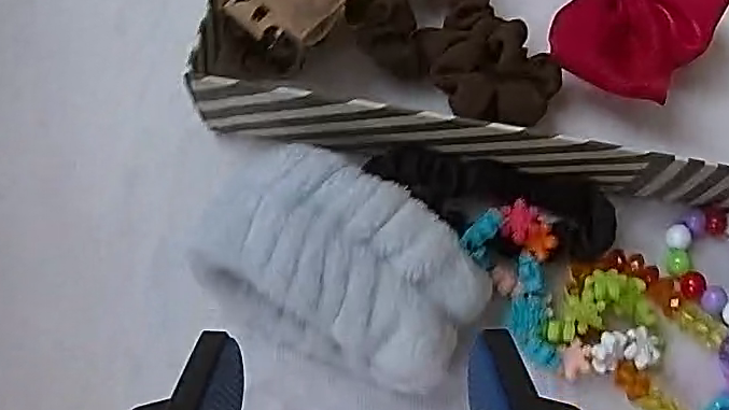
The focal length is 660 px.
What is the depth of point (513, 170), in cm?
21.1
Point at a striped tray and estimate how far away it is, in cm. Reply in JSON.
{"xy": [281, 109], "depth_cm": 20.2}
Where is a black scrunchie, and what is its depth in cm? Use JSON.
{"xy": [437, 177], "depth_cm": 20.6}
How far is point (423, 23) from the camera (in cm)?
23.8
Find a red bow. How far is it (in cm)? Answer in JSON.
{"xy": [646, 20], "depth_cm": 22.5}
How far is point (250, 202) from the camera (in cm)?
17.8
